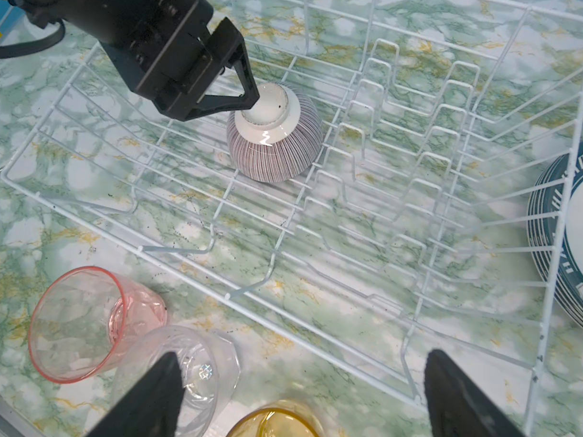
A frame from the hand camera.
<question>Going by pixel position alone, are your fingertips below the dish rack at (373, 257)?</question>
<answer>Yes</answer>
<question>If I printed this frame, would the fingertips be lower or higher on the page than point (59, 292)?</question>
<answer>Lower</answer>
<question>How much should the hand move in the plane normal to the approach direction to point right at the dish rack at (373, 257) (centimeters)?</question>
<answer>7.9 centimeters right, 13.1 centimeters down</answer>
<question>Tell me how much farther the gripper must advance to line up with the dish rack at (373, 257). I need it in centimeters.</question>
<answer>About 21.0 centimeters</answer>
